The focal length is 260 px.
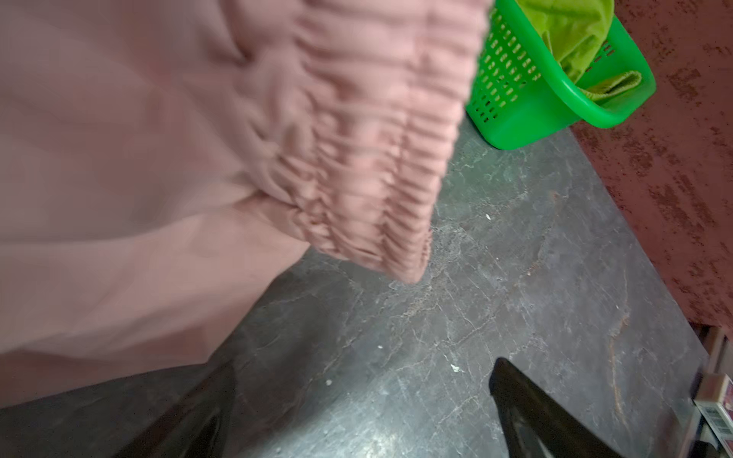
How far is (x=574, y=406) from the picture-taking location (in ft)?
0.731

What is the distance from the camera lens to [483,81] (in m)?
0.261

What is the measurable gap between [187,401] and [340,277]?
11.0 cm

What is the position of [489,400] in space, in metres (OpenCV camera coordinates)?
(0.094, 0.121, 0.192)

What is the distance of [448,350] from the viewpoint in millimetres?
192

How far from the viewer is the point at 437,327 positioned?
19.5cm

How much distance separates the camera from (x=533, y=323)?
0.237 meters

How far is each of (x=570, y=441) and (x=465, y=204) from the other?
210mm

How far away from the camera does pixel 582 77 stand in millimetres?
363

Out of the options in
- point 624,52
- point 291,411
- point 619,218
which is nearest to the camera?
point 291,411

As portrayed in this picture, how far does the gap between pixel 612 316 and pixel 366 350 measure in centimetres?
30.1

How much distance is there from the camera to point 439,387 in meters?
0.180

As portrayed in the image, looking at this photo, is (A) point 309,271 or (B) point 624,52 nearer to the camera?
(A) point 309,271

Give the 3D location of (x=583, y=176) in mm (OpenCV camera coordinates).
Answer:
(314, -68, 368)

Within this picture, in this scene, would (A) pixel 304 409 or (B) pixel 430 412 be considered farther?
(B) pixel 430 412

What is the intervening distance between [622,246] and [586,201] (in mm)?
75

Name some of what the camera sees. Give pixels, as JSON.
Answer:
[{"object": "pink shorts", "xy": [199, 158]}]

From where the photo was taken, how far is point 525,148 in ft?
1.090
